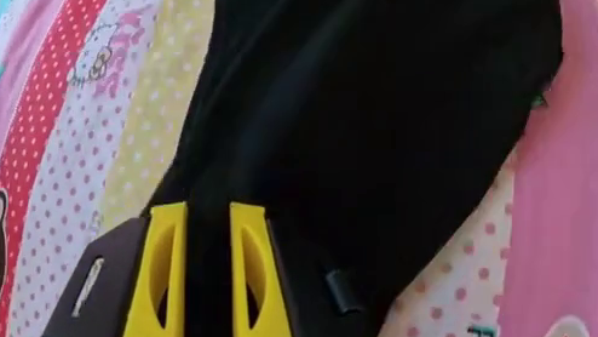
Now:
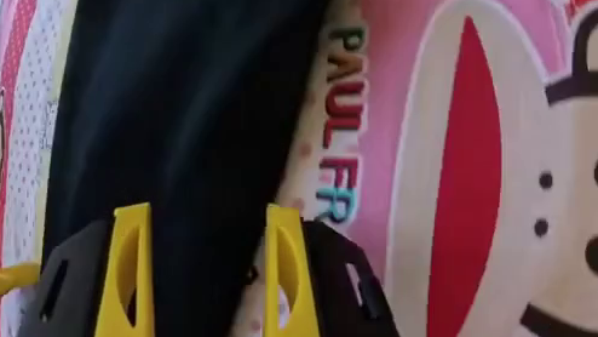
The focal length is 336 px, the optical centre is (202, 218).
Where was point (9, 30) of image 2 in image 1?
[14, 109]
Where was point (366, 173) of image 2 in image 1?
out of view
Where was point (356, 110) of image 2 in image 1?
out of view
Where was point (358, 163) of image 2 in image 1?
out of view
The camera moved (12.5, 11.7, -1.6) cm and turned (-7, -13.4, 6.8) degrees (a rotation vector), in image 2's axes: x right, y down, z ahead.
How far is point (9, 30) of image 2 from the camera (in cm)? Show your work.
Match in image 1: (14, 109)
Lens distortion: too large to triangulate
Depth ≈ 39.1 cm
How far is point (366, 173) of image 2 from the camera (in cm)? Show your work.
Match in image 1: out of view, so can't triangulate
Depth ≈ 12.8 cm
